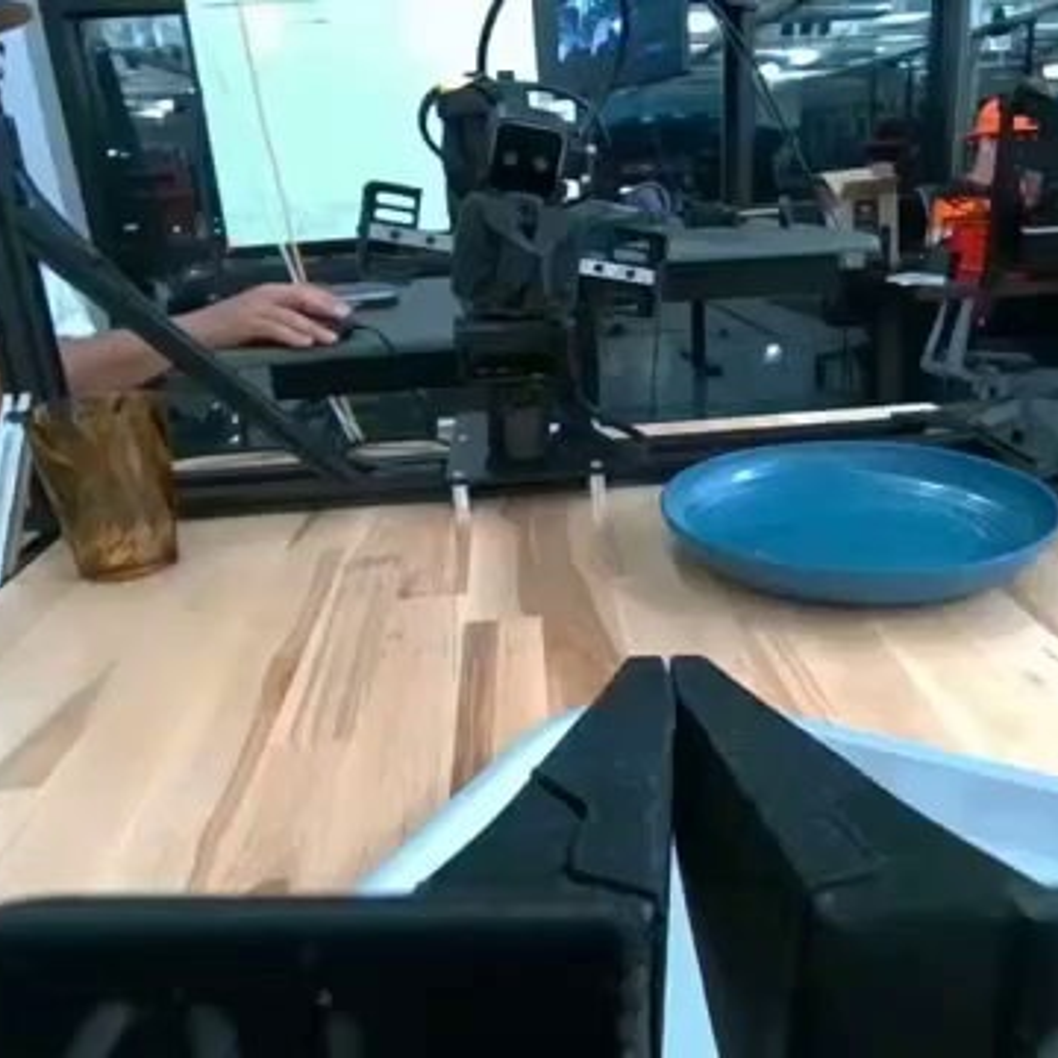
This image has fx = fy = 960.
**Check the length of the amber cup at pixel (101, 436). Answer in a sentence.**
The maximum extent of the amber cup at pixel (101, 436) is roughly 4.9 in.

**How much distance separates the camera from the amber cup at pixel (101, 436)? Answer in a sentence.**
Relative to the camera, the amber cup at pixel (101, 436) sits at a depth of 24.3 in.

